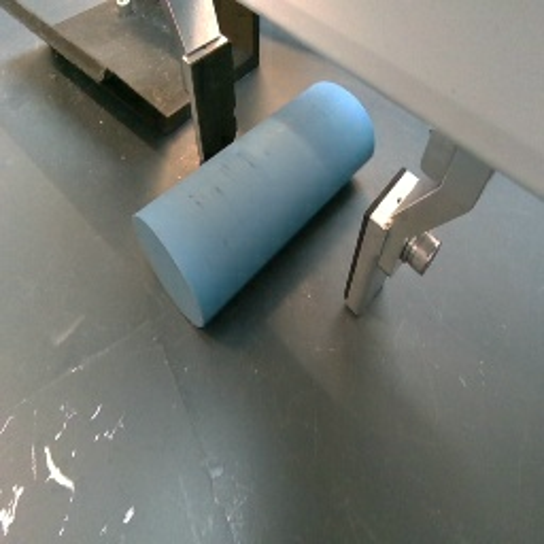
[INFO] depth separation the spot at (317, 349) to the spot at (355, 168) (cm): 2.7
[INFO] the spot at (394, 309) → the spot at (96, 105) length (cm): 18.0
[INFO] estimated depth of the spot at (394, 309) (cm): 13.0
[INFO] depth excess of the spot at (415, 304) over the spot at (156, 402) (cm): 2.1
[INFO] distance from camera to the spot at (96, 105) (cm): 19.0
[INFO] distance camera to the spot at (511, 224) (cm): 15.3
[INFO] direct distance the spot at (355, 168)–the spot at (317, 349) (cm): 6.5
